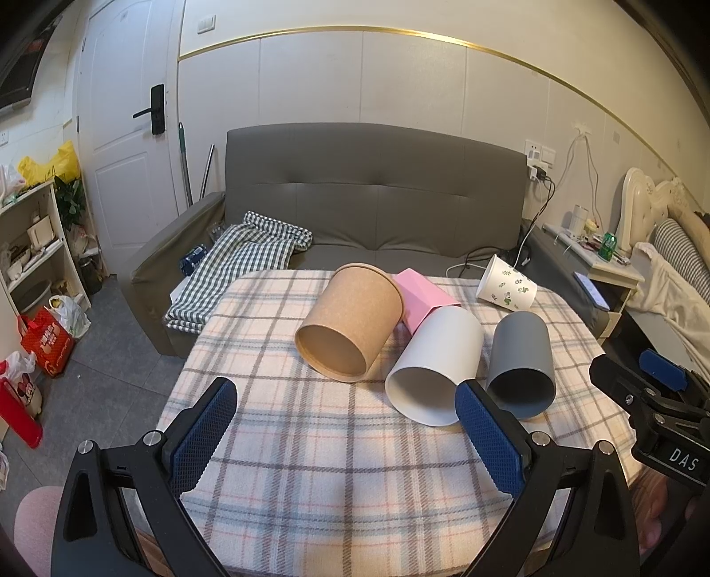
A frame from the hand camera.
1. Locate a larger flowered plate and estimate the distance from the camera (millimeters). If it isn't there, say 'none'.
none
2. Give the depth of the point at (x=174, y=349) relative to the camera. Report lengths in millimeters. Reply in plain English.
Roughly 694 millimeters from the viewpoint.
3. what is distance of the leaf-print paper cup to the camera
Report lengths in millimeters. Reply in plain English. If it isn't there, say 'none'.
Looks like 333 millimeters.
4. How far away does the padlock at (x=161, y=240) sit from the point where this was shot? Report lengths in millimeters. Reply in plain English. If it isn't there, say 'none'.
none
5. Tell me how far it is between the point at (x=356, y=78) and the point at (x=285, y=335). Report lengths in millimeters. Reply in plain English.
My estimate is 967 millimeters.
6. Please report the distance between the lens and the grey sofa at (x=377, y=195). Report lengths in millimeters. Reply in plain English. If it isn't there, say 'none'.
Close to 882 millimeters.
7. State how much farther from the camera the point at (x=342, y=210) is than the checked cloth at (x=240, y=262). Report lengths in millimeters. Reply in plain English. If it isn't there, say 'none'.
Depth difference is 179 millimeters.
